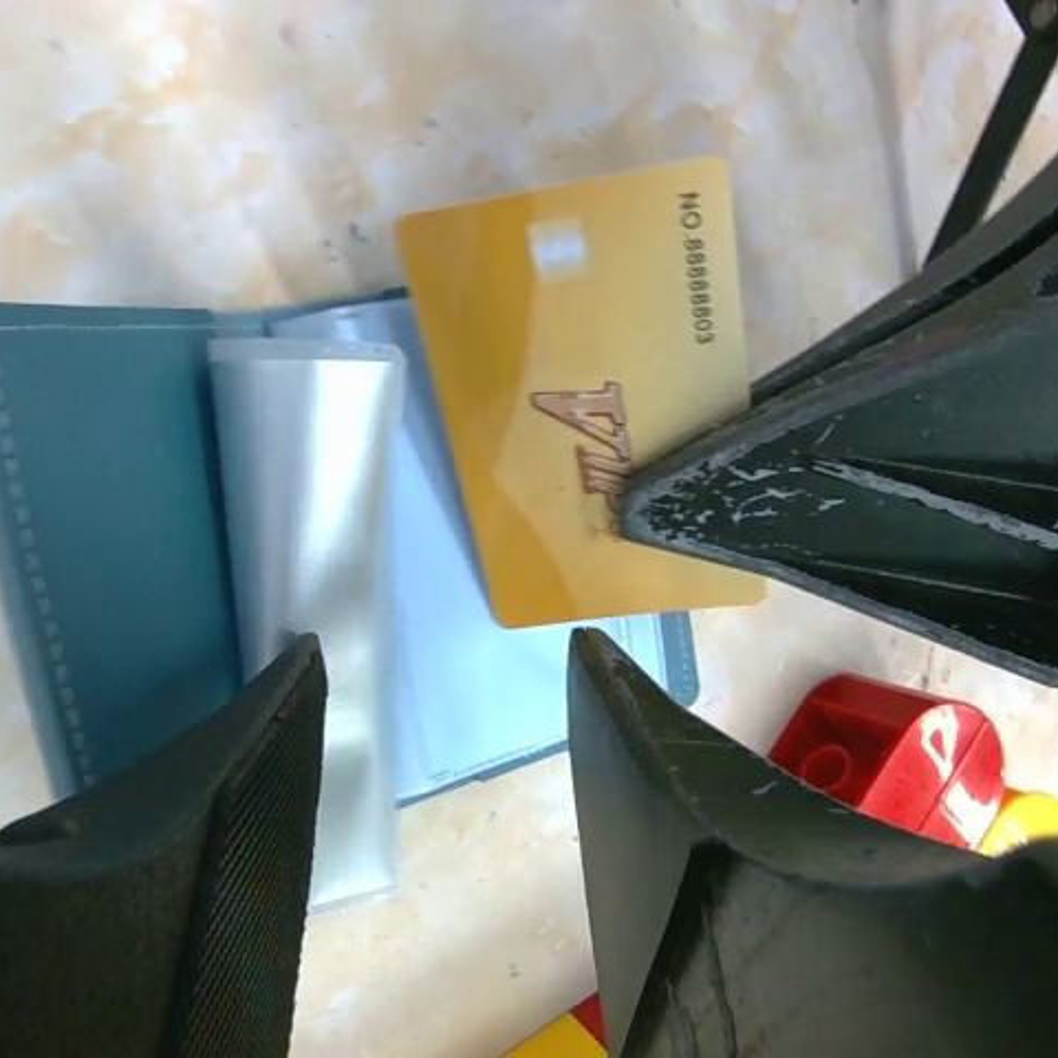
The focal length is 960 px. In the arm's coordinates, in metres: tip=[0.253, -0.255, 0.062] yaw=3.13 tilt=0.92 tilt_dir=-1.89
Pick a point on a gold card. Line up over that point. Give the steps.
Gold card: pixel (576, 281)
Spot straight below the gripper: (380, 628)
Offset right in the image: about 0.021 m
Offset up in the image: about 0.060 m
Image right, in the arm's axes = (cos(yaw), sin(yaw)) = (cos(3.13), sin(3.13)) = (-1.000, 0.012)
Image up, in the arm's axes = (-sin(yaw), cos(yaw)) = (-0.012, -1.000)
Move = offset right * image right + offset up * image up = 0.021 * (-1.000, 0.012) + 0.060 * (-0.012, -1.000) = (-0.022, -0.060) m
Goal = tip + move = (0.253, -0.255) + (-0.022, -0.060) = (0.231, -0.315) m
Length of the move = sqrt((-0.022)^2 + (-0.060)^2) = 0.064 m
Lined up already (within 0.02 m)? 0.064 >= 0.02, so no
